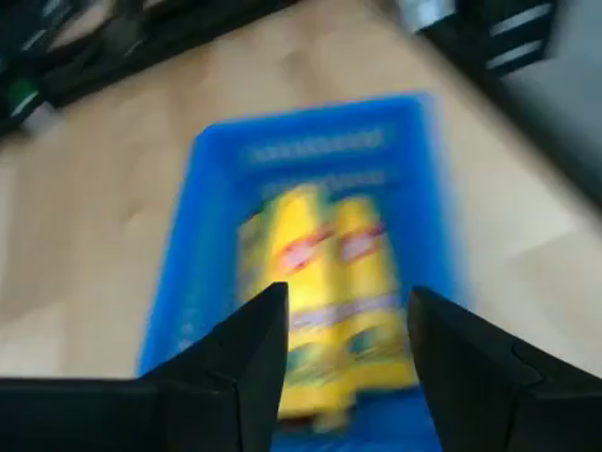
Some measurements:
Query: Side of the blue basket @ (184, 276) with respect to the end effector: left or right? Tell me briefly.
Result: Relative to my fingers, the blue basket @ (184, 276) is on my left.
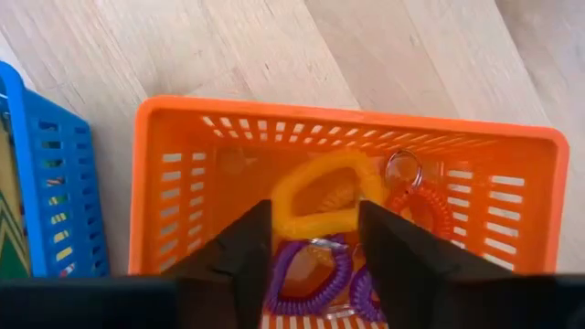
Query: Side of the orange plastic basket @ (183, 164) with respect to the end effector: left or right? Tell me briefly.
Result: Relative to my fingers, the orange plastic basket @ (183, 164) is on my left.
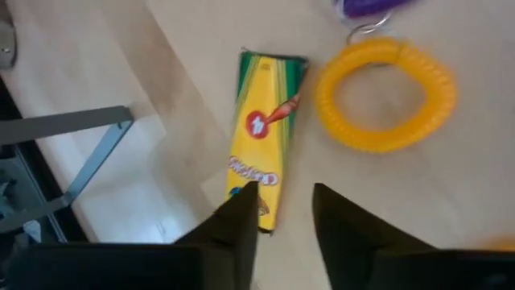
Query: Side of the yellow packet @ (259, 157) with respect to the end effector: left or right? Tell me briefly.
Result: Relative to my fingers, the yellow packet @ (259, 157) is on my left.
